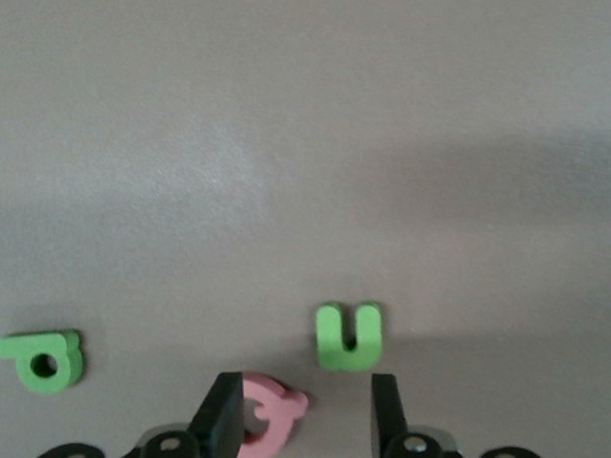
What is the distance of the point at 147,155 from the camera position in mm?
202

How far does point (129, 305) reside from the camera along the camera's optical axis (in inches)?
8.24

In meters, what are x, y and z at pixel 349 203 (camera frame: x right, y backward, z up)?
(0.016, -0.191, 0.010)

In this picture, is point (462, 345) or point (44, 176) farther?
point (44, 176)

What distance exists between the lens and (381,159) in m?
0.187

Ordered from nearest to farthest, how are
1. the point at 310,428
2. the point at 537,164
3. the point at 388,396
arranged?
1. the point at 388,396
2. the point at 537,164
3. the point at 310,428

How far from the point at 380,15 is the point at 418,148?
50mm

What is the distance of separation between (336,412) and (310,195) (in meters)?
0.084

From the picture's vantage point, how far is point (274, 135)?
7.60 inches

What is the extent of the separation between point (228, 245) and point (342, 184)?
5.0 cm

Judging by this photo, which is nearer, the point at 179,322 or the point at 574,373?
the point at 574,373

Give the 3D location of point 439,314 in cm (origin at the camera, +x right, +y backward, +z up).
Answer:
(5.0, -18.9, -3.2)

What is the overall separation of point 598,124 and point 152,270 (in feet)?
0.570

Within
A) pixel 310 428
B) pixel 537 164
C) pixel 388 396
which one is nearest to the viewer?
pixel 388 396

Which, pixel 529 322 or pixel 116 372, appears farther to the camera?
pixel 116 372

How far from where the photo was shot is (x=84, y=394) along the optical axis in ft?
0.710

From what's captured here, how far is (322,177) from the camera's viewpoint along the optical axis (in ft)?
0.628

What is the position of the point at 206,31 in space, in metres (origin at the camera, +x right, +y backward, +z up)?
(-0.036, -0.193, 0.074)

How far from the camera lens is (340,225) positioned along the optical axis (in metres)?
0.192

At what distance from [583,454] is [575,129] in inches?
4.71

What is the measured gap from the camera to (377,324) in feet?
0.609

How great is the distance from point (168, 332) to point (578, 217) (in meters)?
0.161

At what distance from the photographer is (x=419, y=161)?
0.185 m
